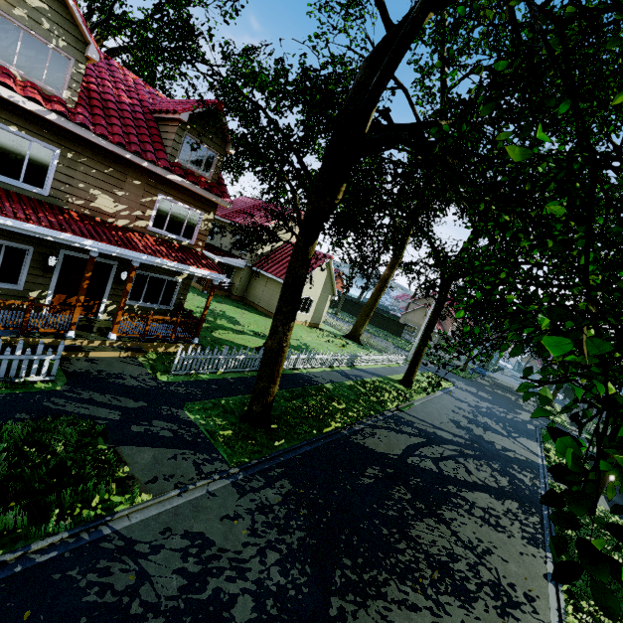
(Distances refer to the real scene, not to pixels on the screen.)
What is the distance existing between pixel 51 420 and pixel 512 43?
1571cm

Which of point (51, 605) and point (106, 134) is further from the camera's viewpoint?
point (106, 134)

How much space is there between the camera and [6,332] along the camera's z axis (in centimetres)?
857

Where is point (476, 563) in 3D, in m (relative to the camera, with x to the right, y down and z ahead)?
(4.08, 6.24, 7.83)

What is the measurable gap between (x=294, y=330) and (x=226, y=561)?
19947 mm

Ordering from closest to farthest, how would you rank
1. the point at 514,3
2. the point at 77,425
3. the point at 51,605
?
the point at 51,605, the point at 514,3, the point at 77,425

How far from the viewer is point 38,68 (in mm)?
8423

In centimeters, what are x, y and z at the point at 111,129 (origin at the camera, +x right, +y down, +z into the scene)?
(-627, -571, 1002)

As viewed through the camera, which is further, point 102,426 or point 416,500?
point 416,500

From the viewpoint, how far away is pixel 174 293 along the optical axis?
1378cm

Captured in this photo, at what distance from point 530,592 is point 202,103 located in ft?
54.8

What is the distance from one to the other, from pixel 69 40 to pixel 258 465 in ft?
40.9

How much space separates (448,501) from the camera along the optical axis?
1010cm

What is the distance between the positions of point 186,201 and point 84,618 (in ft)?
39.8

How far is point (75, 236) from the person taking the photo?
8.66 metres

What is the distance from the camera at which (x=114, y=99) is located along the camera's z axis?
10910 mm

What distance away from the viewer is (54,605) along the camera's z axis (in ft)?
13.4

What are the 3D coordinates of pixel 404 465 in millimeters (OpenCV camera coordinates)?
(3319, 5475, 11275)

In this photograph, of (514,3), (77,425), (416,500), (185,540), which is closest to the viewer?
(514,3)

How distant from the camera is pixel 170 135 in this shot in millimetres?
11623

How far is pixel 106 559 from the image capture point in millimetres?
4823

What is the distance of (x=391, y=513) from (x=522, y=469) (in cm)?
1097

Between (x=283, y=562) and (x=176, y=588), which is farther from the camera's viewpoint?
(x=283, y=562)
